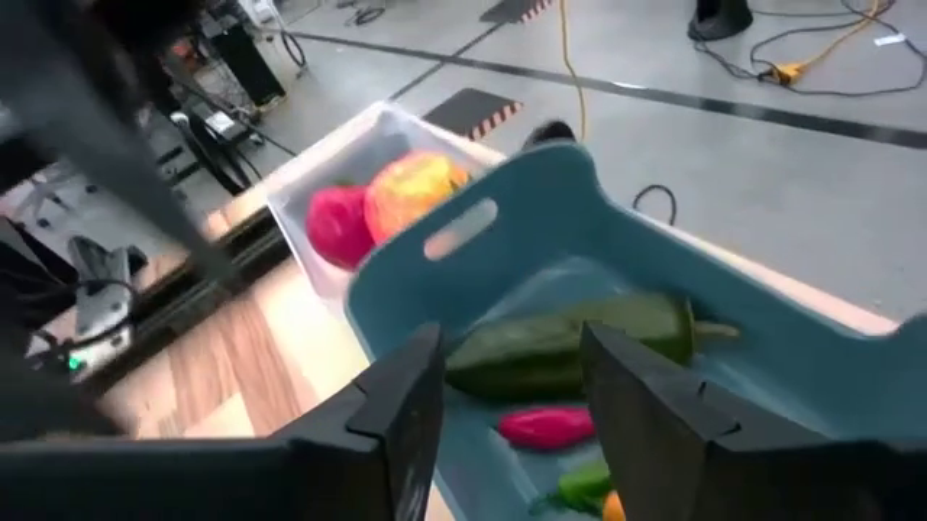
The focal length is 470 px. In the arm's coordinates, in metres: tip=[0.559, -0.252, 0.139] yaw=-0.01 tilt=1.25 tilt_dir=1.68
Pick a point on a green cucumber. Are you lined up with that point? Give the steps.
Green cucumber: at (565, 348)
Where the gripper would land if lowered straight down: below the picture
Gap right in the picture ~ 0.000 m
Gap up in the picture ~ 0.070 m
Picture right, in the arm's axes = (cos(yaw), sin(yaw)) = (cos(-0.01), sin(-0.01)) = (1.000, -0.010)
Picture up, in the arm's axes = (-sin(yaw), cos(yaw)) = (0.010, 1.000)
Move = gap right * picture right + gap up * picture up = 0.000 * (1.000, -0.010) + 0.070 * (0.010, 1.000) = (0.001, 0.070) m
Target = tip + move = (0.559, -0.252) + (0.001, 0.070) = (0.560, -0.182) m
Distance to move = sqrt(0.001**2 + 0.070**2) = 0.070 m
Lined up (within 0.02 m)? 0.070 >= 0.02, so no
